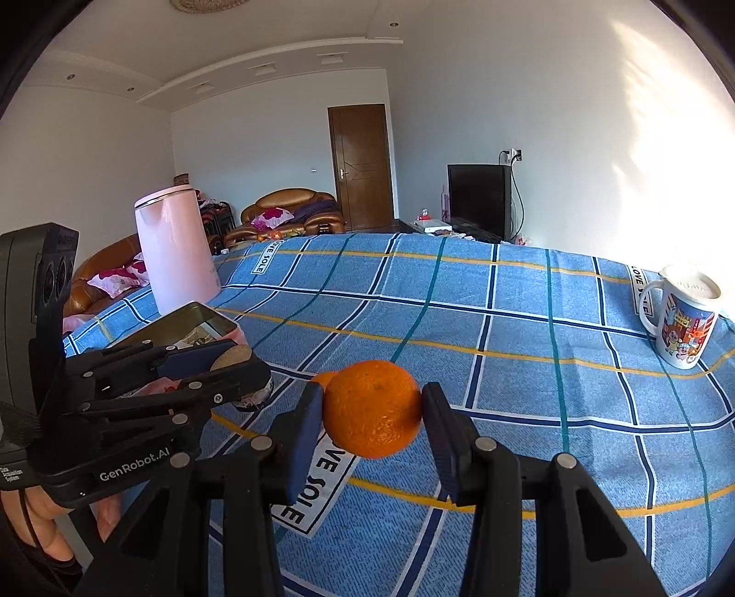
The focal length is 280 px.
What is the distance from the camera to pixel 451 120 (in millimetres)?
1930

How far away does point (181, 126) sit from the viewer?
9.691 feet

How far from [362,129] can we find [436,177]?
1.979 m

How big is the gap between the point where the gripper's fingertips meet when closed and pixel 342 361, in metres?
0.139

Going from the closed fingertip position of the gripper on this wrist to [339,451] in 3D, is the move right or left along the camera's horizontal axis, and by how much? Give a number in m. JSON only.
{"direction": "left", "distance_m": 0.023}

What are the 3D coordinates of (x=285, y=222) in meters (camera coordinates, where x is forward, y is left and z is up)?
(3.290, 1.065, 1.175)

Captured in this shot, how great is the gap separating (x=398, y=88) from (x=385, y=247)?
12.911 feet

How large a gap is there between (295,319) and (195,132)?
4777mm

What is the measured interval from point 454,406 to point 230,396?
0.523 feet

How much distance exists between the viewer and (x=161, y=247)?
36.1 centimetres

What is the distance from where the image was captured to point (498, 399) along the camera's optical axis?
0.665ft

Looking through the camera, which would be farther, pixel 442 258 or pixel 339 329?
pixel 442 258

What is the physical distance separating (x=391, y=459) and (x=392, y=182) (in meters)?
4.570

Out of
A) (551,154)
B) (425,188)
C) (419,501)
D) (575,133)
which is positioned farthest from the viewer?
(425,188)

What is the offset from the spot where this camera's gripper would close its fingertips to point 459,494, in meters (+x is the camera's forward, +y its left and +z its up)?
(-0.069, -0.022, -0.010)

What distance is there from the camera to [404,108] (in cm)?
295.7

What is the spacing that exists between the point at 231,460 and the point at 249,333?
0.290 metres

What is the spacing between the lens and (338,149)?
3766mm

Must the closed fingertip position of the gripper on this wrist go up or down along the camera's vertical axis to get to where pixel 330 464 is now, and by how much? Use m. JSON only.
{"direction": "down", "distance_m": 0.062}

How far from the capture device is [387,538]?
0.395ft

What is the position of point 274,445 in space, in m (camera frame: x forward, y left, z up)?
(0.072, 0.028, -0.037)

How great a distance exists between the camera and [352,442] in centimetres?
10.6

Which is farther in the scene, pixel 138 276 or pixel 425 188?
pixel 425 188

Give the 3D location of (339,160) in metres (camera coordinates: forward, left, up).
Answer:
(3.848, 0.488, 2.382)

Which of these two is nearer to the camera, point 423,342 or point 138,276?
point 423,342

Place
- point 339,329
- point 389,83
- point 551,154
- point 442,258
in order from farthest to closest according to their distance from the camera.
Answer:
point 389,83 > point 551,154 > point 442,258 > point 339,329

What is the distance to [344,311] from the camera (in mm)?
358
